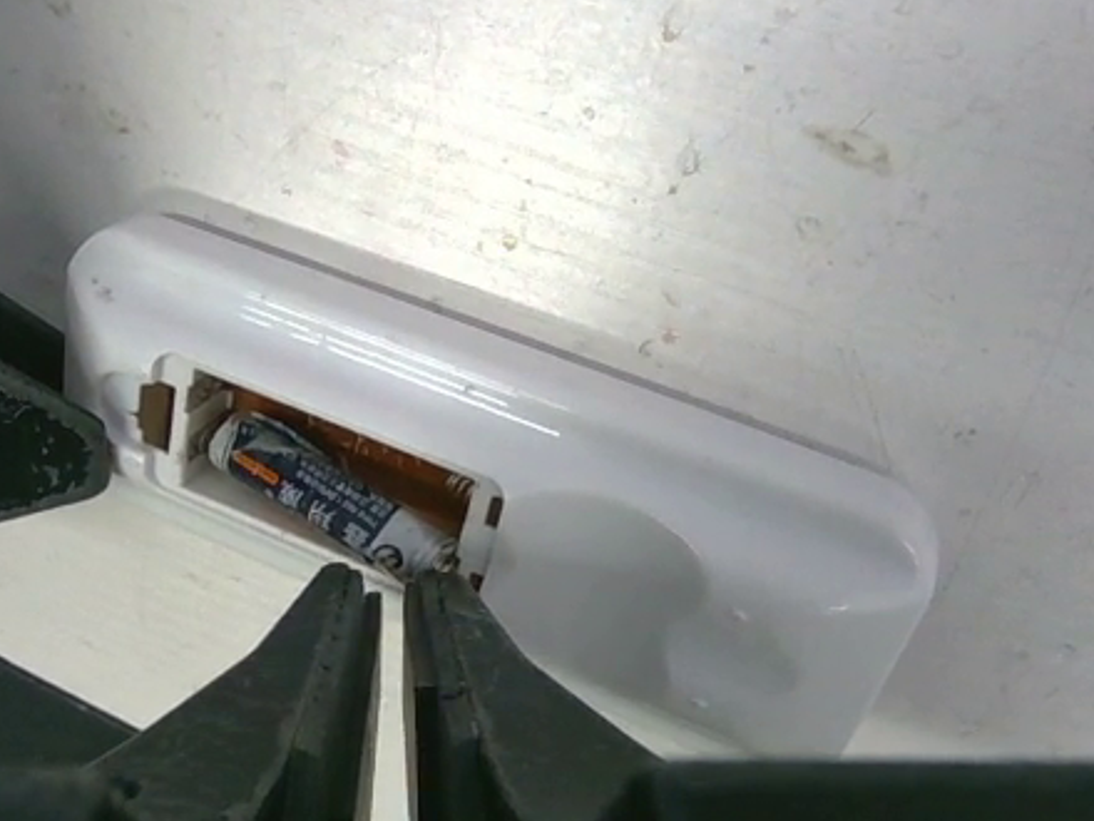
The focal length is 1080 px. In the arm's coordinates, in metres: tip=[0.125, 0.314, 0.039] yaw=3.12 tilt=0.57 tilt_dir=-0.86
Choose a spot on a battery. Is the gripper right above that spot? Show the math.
Battery: at (259, 451)
Where the gripper would land: (404, 563)
Error right in the image ≈ -0.025 m
Error up in the image ≈ 0.011 m
Image right, in the arm's axes = (cos(yaw), sin(yaw)) = (cos(3.12), sin(3.12)) = (-1.000, 0.022)
Image up, in the arm's axes = (-sin(yaw), cos(yaw)) = (-0.022, -1.000)
Move = error right * image right + error up * image up = -0.025 * (-1.000, 0.022) + 0.011 * (-0.022, -1.000) = (0.025, -0.012) m
Target = tip + move = (0.125, 0.314) + (0.025, -0.012) = (0.150, 0.302) m
Distance to move = sqrt(0.025^2 + (-0.012)^2) = 0.028 m
Lined up (within 0.02 m)? 0.028 >= 0.02, so no
